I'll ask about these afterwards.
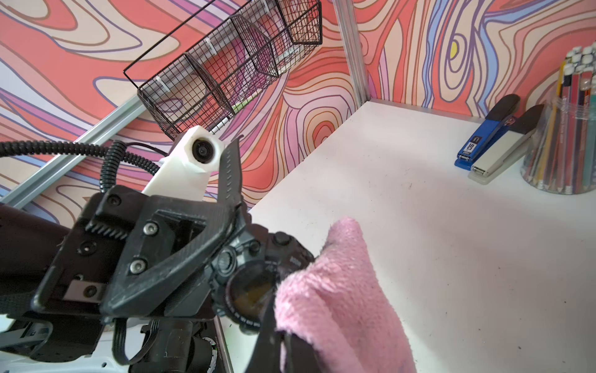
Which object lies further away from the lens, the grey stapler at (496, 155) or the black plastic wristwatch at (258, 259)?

grey stapler

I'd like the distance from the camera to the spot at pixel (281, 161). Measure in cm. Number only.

70.8

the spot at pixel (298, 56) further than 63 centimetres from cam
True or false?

False

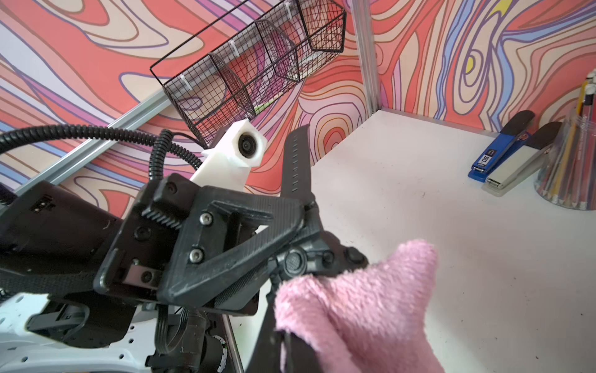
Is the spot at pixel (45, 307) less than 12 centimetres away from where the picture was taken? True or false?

False

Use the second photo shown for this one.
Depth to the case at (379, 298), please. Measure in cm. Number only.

8.4

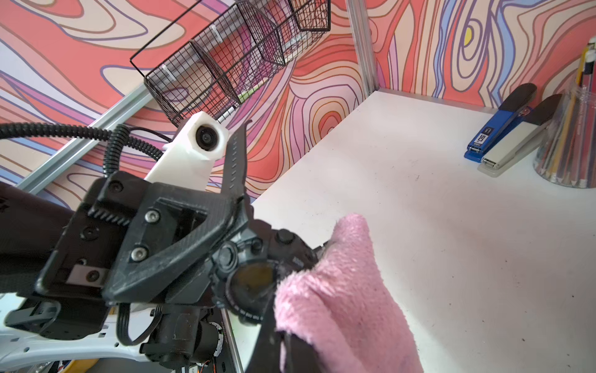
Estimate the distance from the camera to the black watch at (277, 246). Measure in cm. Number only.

9.9

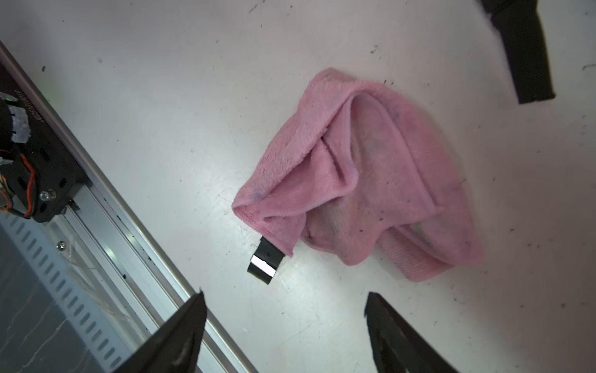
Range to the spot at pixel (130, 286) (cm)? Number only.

21.7

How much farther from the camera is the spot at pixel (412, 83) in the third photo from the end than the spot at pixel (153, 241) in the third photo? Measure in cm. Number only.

47.5

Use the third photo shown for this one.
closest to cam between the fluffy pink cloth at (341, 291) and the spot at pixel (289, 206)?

fluffy pink cloth at (341, 291)

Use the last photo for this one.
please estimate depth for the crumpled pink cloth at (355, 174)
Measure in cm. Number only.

13.5

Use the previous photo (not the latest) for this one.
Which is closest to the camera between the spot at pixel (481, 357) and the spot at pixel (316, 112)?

spot at pixel (481, 357)

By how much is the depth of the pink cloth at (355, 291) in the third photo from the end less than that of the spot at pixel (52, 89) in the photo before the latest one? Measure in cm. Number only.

30.5

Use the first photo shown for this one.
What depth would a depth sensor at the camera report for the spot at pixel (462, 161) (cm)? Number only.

41.8

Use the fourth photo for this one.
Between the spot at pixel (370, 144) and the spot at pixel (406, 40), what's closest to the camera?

spot at pixel (370, 144)

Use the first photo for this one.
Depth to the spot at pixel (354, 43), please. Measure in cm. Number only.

62.6

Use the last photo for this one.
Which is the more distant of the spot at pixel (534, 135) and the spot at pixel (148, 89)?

spot at pixel (148, 89)

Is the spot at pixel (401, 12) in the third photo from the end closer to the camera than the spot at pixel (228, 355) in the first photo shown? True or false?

False

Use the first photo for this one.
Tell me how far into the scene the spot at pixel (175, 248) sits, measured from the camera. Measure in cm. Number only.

13.8

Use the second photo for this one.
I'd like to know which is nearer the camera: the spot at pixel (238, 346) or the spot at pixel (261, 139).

spot at pixel (261, 139)

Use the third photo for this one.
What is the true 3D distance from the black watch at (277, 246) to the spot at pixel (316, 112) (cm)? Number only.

64.9

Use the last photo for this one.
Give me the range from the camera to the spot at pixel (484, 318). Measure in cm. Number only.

16.6

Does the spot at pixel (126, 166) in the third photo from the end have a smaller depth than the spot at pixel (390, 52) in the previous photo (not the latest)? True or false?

True

